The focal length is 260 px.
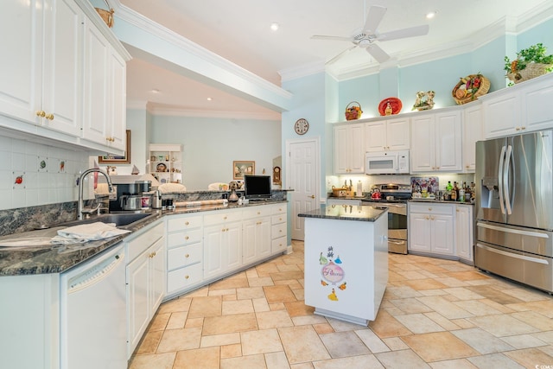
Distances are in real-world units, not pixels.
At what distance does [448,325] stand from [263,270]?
2.22m

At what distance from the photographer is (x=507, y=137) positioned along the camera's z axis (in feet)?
10.4

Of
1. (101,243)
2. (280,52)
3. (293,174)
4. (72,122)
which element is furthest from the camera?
(293,174)

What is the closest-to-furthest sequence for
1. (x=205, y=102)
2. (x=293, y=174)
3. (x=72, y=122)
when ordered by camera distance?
(x=72, y=122) < (x=293, y=174) < (x=205, y=102)

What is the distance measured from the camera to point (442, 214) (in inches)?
165

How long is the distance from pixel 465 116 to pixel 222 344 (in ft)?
15.4

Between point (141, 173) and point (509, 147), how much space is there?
713 cm

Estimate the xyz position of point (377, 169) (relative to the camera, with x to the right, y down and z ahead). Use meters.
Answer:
(1.90, -0.28, 4.95)

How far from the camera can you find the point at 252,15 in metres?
3.54

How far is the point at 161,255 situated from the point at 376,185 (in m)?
4.17

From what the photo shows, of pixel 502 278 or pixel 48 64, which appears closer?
pixel 48 64

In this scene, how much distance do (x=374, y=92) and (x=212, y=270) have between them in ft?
15.0

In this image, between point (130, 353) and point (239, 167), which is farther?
point (239, 167)

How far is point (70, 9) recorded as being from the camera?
65.0 inches

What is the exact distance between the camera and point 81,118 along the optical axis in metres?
1.80

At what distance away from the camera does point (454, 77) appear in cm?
459

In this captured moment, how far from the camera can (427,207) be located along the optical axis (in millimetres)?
4312

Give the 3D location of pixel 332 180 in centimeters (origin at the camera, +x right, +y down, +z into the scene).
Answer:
(115, -9, 539)

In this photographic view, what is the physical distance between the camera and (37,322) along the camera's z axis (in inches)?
38.2

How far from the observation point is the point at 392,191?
5.02 metres

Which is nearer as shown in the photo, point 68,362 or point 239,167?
point 68,362

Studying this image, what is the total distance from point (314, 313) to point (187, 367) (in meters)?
1.21

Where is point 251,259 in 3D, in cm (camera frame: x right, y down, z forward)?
(-35, 108, 376)
